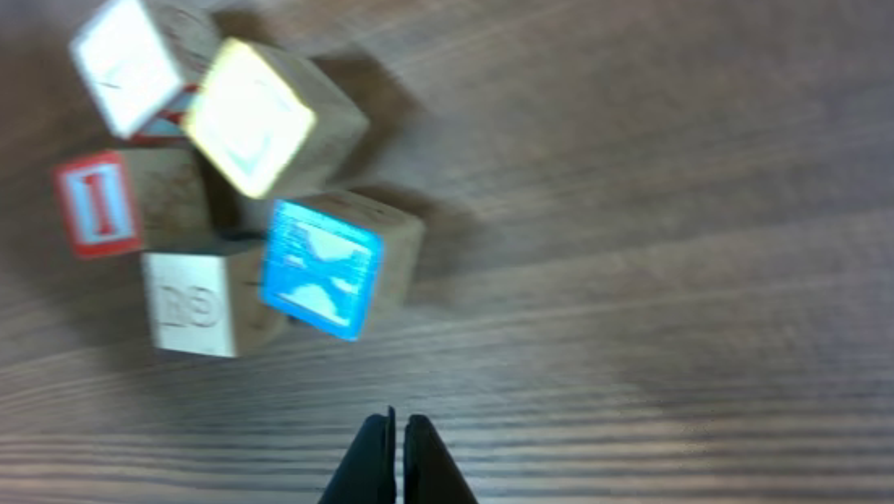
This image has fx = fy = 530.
width of the red-lettered cube at 131,193 in scene: 2.9 cm
